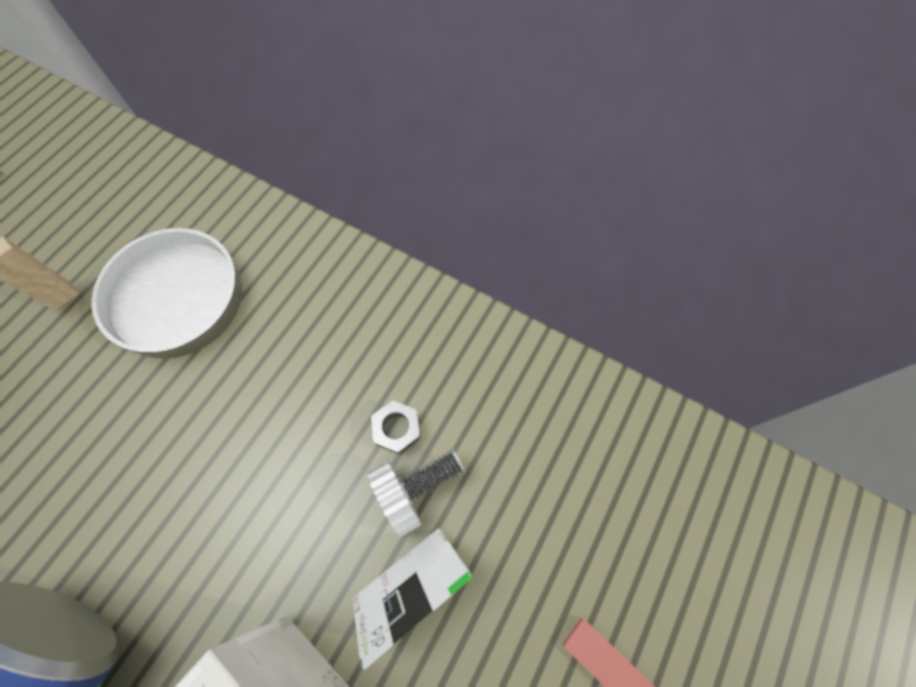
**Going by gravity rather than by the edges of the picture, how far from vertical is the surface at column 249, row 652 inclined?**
about 0°

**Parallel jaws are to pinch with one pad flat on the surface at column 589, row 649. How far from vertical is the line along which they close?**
about 0°

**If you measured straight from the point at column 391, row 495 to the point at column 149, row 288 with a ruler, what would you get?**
about 22.0 centimeters

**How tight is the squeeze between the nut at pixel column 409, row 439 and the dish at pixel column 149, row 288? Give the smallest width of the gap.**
about 11.6 centimeters

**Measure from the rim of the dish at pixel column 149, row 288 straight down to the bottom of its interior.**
about 1.3 centimeters

